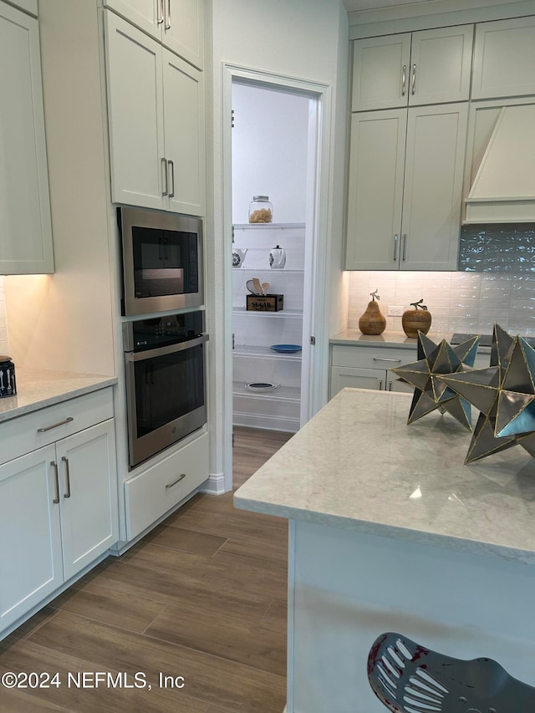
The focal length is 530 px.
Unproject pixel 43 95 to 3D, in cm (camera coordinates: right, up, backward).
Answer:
(-97, 113, -230)

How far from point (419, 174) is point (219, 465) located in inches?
90.2

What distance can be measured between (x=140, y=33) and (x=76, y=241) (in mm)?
966

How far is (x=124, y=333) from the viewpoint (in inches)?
94.7

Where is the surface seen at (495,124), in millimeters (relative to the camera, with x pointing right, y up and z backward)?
(1413, 1436, -3281)

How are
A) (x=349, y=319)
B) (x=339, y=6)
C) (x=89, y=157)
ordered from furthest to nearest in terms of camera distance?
(x=349, y=319) > (x=339, y=6) > (x=89, y=157)

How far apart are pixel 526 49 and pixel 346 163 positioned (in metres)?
1.23

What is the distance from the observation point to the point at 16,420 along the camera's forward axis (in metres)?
1.92

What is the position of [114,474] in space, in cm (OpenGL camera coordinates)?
(-71, -55, -246)

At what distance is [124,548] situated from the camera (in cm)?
261

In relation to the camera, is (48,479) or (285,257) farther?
(285,257)

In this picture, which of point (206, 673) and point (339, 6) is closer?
point (206, 673)

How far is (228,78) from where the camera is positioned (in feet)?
9.64

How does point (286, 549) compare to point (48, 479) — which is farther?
point (286, 549)

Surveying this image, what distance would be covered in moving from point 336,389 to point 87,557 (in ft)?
6.33

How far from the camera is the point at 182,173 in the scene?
108 inches

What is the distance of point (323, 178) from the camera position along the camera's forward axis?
10.9 feet

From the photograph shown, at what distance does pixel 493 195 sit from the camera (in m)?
3.18

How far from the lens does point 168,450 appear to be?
283 centimetres

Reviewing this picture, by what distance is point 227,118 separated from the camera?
2.99m

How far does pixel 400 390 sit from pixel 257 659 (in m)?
2.00

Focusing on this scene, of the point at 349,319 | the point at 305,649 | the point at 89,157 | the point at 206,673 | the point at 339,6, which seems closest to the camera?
the point at 305,649

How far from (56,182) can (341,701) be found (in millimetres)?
2244
